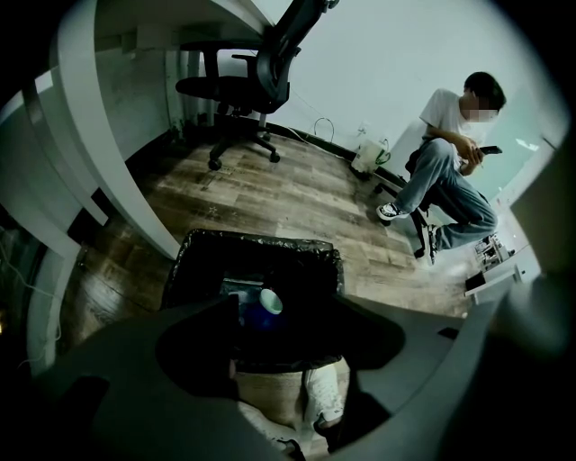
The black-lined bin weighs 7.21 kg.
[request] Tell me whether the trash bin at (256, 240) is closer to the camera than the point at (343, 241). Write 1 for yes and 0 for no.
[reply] 1
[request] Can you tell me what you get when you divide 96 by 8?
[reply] Dividing 96 by 8 gives 12.
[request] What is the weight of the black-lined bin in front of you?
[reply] 7.21 kg.
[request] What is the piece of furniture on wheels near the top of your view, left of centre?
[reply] It is a black office chair.
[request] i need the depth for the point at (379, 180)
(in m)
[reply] 1.292
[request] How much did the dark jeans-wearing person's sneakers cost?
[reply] I can't tell from the photo.
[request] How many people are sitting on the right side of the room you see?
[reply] Just one.
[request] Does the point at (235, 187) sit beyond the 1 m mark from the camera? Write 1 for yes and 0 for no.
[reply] 0
